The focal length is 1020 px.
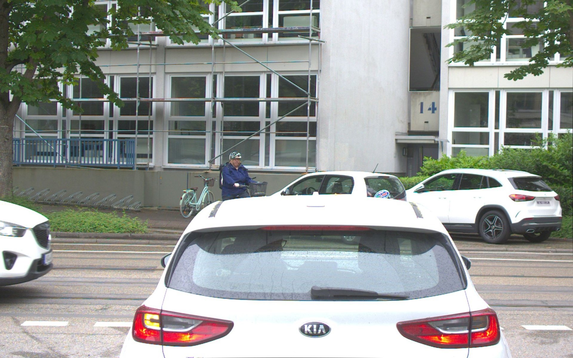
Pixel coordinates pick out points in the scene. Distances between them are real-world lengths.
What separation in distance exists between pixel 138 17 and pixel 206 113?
26.1ft

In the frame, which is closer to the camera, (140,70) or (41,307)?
(41,307)

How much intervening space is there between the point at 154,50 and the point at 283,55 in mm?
4456

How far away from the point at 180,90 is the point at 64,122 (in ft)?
19.6

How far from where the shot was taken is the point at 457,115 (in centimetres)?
3539

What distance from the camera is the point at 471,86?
3516 cm

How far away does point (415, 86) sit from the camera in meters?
36.7

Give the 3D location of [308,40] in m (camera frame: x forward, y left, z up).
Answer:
(30.15, -0.69, 3.97)

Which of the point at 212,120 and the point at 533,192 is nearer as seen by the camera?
the point at 533,192

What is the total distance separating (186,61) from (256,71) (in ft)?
7.94

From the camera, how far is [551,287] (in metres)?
13.6

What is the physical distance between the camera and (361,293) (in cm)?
435

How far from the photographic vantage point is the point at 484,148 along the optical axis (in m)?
35.4

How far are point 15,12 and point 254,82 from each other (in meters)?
13.8

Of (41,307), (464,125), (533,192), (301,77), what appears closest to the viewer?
(41,307)

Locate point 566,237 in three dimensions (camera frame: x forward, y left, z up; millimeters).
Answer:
(23273, -6425, -1415)

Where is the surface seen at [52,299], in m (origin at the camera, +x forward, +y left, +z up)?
(11.43, 2.59, -1.38)

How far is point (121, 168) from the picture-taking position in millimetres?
32643

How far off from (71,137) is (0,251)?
20.7 meters

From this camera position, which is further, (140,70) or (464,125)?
(464,125)

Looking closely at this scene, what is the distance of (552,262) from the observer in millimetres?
17507

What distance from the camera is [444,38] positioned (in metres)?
43.4

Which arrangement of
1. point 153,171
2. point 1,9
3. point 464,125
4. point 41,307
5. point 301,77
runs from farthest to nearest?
point 464,125 → point 301,77 → point 153,171 → point 1,9 → point 41,307
